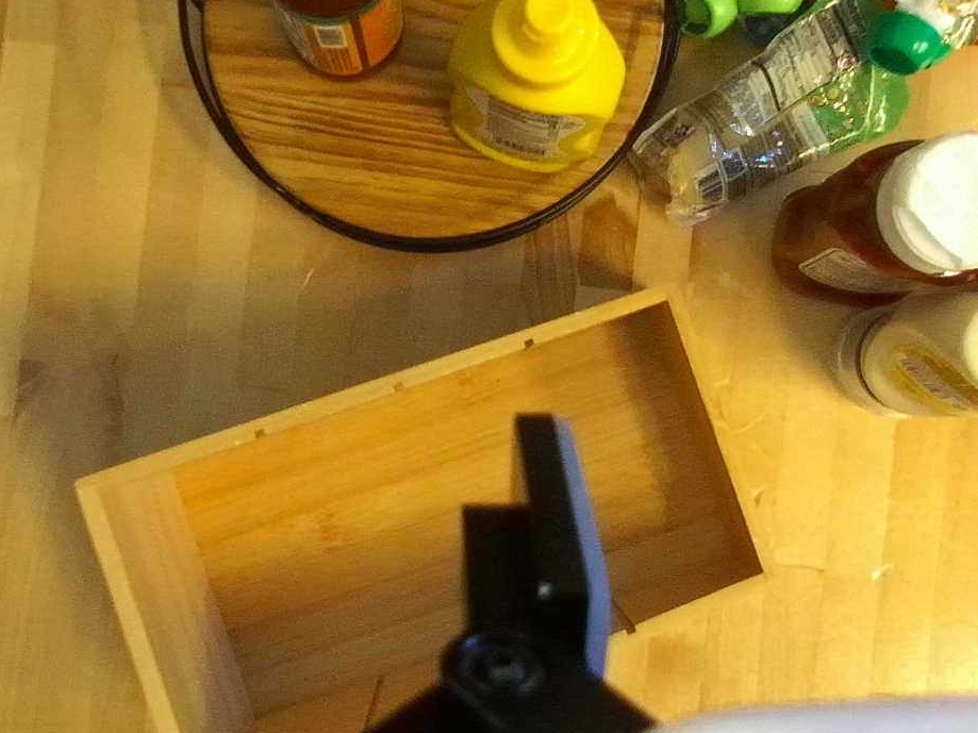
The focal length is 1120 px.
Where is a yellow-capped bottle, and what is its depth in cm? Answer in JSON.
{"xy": [536, 64], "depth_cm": 41.2}
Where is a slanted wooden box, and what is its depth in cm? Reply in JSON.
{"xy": [281, 527], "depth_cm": 56.2}
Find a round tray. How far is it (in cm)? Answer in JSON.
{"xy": [345, 144], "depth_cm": 55.2}
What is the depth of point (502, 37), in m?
0.412
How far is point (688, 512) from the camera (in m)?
0.559
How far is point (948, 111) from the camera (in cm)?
57.0
